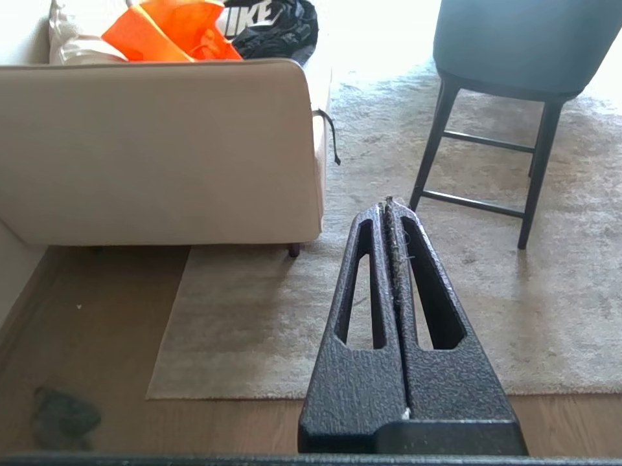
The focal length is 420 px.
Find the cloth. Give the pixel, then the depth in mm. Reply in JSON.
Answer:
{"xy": [61, 417], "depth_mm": 1070}

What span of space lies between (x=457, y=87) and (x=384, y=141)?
0.64m

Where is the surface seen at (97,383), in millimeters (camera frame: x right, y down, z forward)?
(-542, 386, 1119)

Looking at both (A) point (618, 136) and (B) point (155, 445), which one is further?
(A) point (618, 136)

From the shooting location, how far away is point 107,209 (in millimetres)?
1108

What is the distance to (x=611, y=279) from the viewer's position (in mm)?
1161

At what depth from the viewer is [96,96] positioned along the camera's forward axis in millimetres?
859

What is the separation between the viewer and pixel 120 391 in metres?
1.10

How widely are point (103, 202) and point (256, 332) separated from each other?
0.51 metres

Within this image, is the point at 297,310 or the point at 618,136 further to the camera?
the point at 618,136

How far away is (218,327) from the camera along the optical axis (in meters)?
1.18

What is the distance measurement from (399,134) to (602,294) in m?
0.93

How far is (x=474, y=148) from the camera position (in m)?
1.59

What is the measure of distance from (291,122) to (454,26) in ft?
1.40

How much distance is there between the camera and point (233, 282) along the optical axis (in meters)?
1.28

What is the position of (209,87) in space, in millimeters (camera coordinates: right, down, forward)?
(-193, -281, 828)

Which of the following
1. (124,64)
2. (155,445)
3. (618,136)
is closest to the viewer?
(124,64)

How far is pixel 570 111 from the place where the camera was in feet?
5.57
